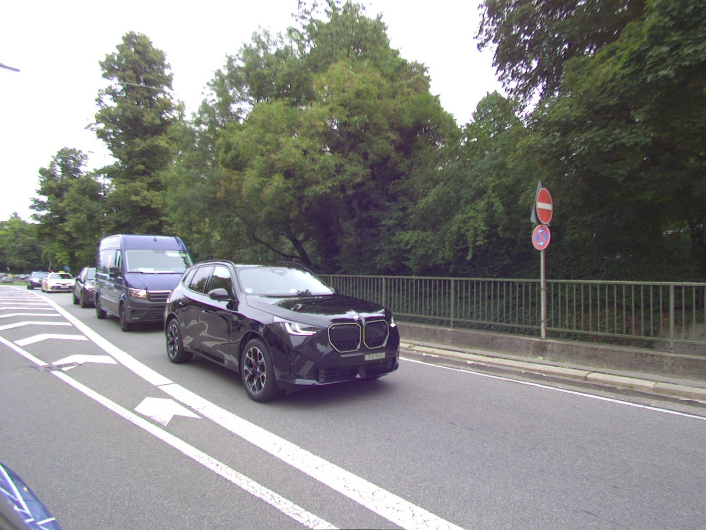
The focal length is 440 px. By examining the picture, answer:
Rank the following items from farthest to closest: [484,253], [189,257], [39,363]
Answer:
[484,253] → [189,257] → [39,363]

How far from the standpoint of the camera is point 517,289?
14.2 m

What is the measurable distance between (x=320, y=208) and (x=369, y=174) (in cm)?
758

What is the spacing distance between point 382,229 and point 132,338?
9.75 m

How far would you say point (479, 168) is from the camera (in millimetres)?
13885

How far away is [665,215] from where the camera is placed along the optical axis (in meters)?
13.8

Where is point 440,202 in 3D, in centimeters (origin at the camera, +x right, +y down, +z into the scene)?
(320, -223, 1600)

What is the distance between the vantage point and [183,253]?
1284 cm

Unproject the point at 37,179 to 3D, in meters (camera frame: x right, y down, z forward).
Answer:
(-37.56, -9.85, 53.13)

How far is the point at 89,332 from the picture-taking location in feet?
36.3

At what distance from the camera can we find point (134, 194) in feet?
115

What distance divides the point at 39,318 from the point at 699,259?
19889mm

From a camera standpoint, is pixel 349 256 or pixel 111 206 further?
pixel 111 206

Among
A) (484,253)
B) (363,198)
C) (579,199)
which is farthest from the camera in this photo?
(363,198)

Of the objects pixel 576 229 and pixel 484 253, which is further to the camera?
pixel 484 253

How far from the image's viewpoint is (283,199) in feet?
48.9

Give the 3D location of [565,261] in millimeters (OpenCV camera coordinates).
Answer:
(6387, -100, 13091)

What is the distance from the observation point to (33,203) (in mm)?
52008

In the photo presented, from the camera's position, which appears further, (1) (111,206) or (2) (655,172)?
(1) (111,206)

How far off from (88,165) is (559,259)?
2299 inches

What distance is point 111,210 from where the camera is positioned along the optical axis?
37.4 m

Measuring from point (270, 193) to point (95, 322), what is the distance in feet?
21.4

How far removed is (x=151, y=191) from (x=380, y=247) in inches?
1100
